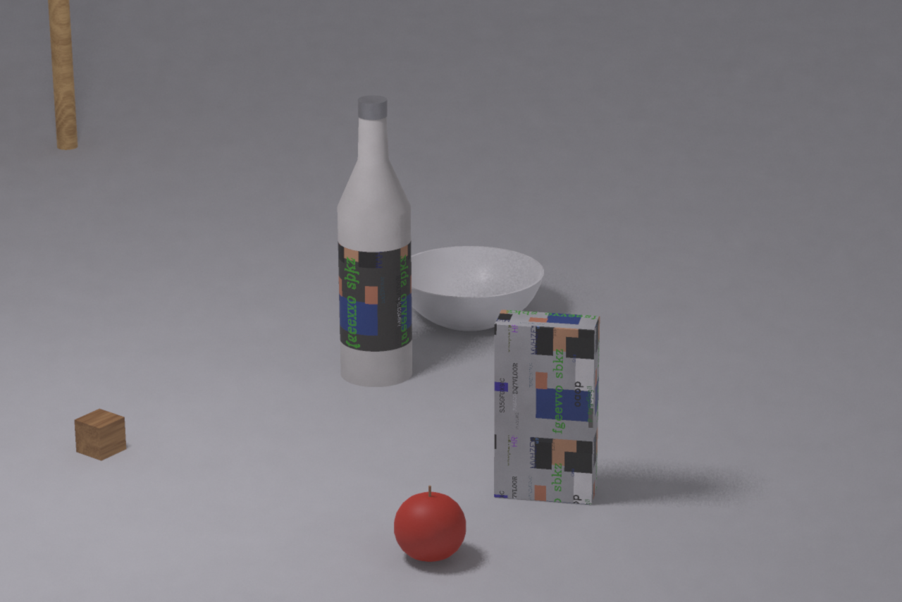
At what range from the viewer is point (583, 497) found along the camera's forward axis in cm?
239.0

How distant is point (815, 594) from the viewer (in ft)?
7.290

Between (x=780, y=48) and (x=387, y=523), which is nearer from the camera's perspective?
(x=387, y=523)

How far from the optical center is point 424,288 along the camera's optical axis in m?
2.868

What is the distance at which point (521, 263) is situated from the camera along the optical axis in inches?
112.98

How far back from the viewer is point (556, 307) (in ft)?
9.424

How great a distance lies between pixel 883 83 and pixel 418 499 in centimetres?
166.3

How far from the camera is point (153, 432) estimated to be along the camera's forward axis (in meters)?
2.553

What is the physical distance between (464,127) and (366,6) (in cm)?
68.6

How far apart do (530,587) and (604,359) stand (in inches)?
21.12

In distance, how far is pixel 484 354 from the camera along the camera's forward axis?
2.742 meters

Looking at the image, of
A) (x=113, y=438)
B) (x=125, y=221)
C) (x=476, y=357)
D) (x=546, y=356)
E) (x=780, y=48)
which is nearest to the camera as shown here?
(x=546, y=356)

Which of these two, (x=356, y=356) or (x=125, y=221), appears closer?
(x=356, y=356)

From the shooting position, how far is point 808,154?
339.7 centimetres

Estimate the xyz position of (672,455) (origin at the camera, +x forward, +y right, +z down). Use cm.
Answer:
(249.7, 21.7, 15.1)

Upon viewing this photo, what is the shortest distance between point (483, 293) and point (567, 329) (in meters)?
0.556

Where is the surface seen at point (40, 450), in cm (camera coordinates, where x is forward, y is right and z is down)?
(251.4, -40.5, 14.7)

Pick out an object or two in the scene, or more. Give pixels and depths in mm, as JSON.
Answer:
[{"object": "cube", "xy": [100, 434], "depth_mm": 2480}, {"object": "bottle", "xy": [374, 261], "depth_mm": 2609}]
